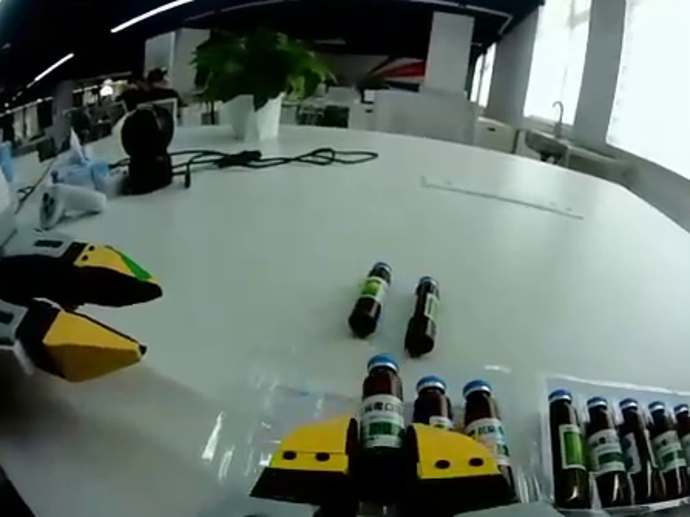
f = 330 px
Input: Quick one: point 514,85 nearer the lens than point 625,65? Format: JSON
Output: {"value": false}
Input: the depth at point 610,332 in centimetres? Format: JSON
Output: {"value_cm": 19.7}
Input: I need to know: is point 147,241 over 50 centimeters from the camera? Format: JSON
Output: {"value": false}
